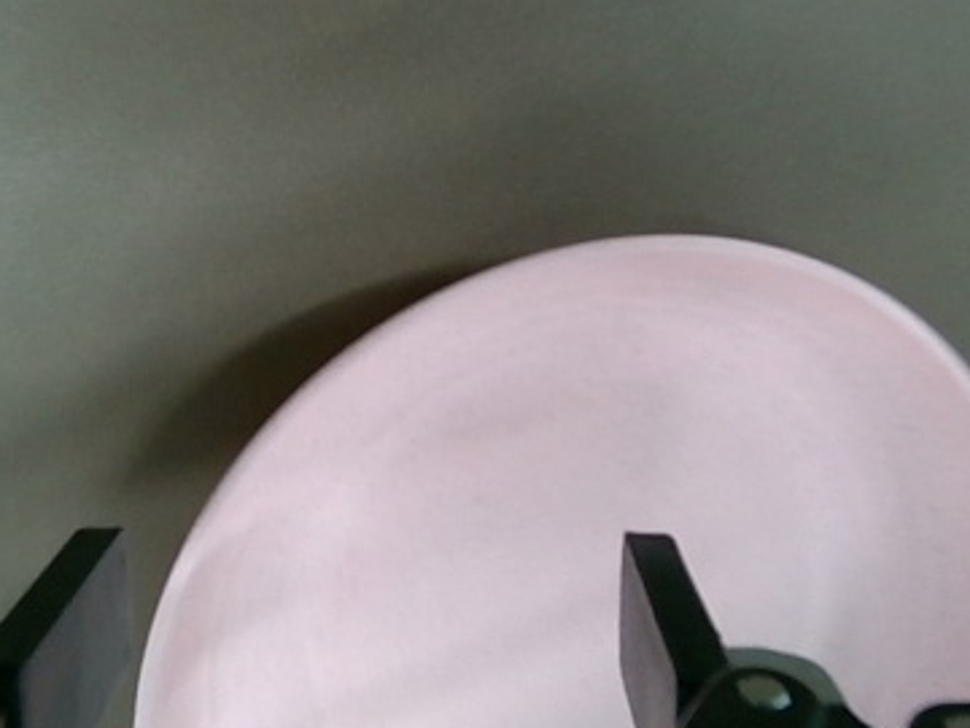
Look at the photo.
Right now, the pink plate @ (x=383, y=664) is 8.5 cm from the gripper tips.
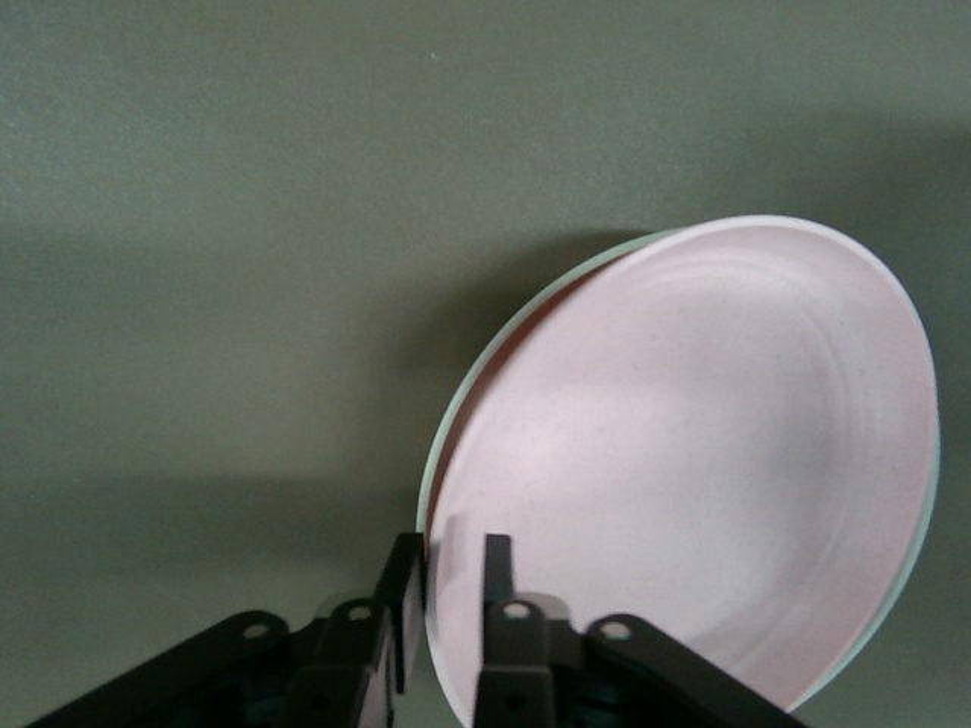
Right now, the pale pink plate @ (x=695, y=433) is 9.8 cm from the gripper tips.
